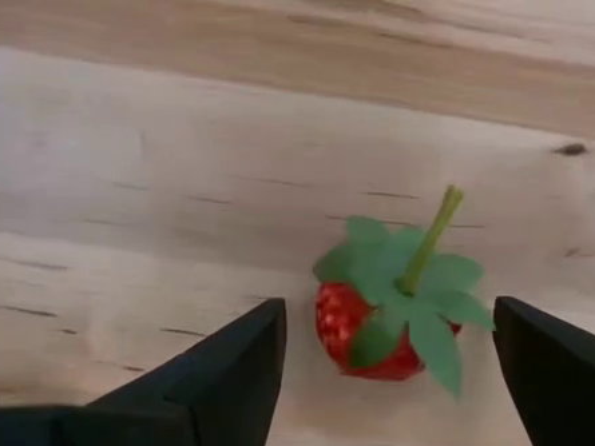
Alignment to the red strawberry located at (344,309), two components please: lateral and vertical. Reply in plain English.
Before approaching the red strawberry located at (344,309), the arm must first move 1.3 centimeters to the left and 0.7 centimeters up.
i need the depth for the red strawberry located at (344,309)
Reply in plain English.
The scene depth at the red strawberry located at (344,309) is 9.8 centimeters.
